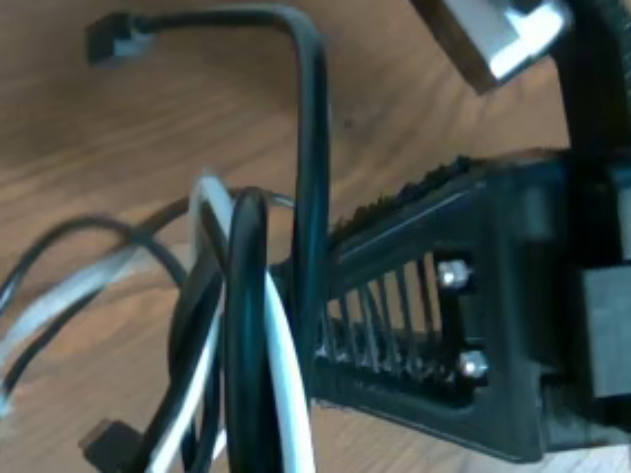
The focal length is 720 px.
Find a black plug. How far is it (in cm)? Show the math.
Pixel: (118, 43)
Edge pixels: (88, 43), (142, 31)
Size in the image = sqrt((142 - 88)^2 + (43 - 31)^2) = 55 px
Real size: about 3.0 cm
Distance = focal length * real size / size in the image = 720 * 3.0 / 55 = 39.3 cm
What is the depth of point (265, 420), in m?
0.085
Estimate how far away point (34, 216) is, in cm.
32.6
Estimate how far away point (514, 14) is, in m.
0.160
